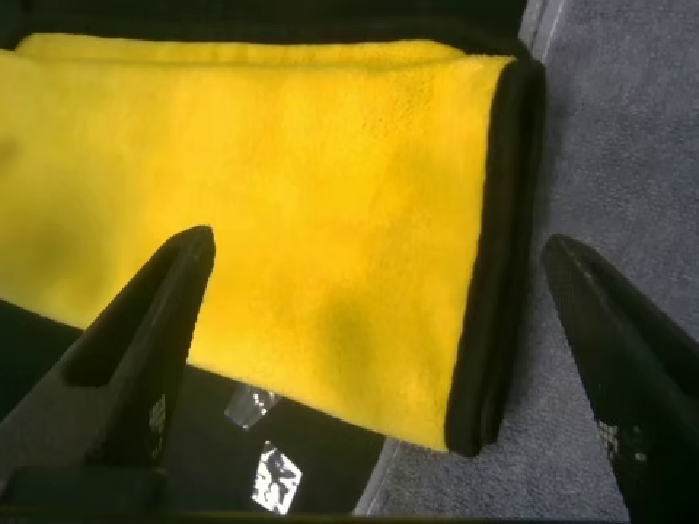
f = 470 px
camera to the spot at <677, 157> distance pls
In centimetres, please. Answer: 15.2 centimetres.
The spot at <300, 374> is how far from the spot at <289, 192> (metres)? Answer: 0.071 metres.
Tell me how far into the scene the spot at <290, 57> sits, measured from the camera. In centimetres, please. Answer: 19.9 centimetres.
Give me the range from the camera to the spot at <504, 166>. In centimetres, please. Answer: 15.4 centimetres.
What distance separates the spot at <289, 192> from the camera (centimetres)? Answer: 18.9 centimetres.
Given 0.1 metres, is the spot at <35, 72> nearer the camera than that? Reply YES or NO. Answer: NO.
